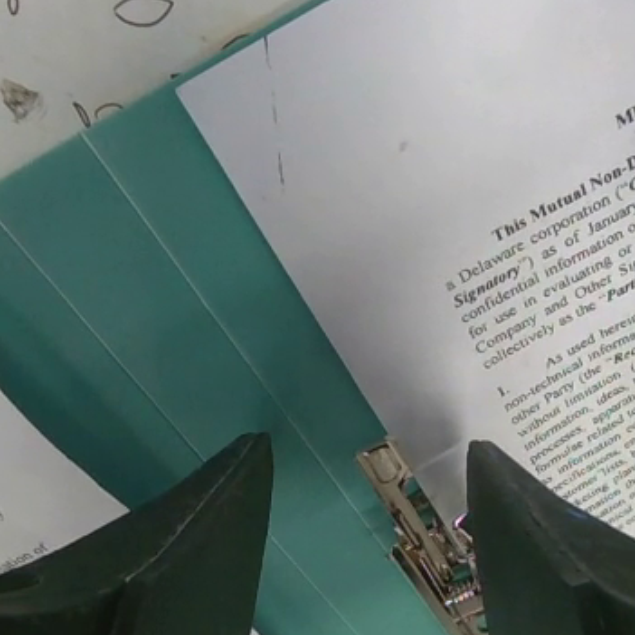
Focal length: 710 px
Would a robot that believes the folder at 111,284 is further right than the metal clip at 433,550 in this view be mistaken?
yes
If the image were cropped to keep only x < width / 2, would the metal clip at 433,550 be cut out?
yes
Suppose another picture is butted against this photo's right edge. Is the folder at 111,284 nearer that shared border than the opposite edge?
no
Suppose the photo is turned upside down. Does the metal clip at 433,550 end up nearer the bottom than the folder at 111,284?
no
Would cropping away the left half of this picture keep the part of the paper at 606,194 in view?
yes
